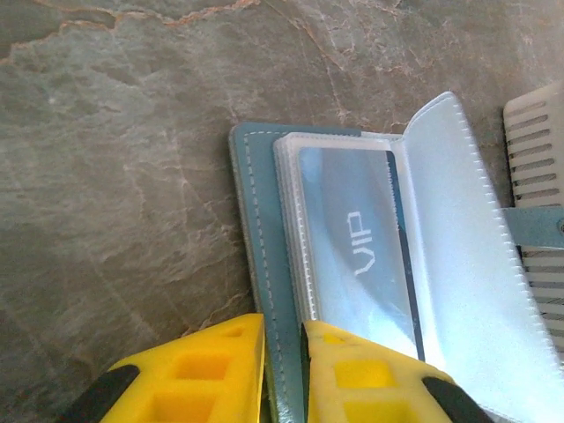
Query: To line up with the gripper, should the white slotted tray located at [537, 132] travel right or left across the picture?
Result: left
Query: Which way across the photo must the blue credit card located at [357, 256] be dragged so that it reaches the white slotted tray located at [537, 132]? Answer right or left.
Result: right
Query: On the screen, to get to the white slotted tray located at [537, 132], which vertical direction does the blue credit card located at [357, 256] need to take?
Result: up
Query: Okay, so there's the white slotted tray located at [537, 132]. Is the blue credit card located at [357, 256] closer to the camera than that, or farther?
Result: closer
